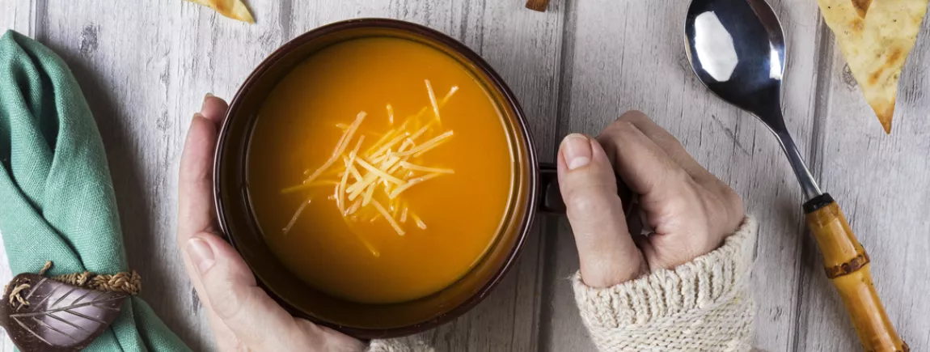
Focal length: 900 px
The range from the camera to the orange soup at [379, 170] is 37.7 centimetres.
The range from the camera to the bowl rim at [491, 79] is 36.5 centimetres.
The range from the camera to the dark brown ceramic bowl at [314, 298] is 38.9 centimetres.
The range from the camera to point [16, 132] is 41.1 centimetres.
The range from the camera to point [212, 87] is 43.0 centimetres.
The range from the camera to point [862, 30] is 41.5 centimetres.
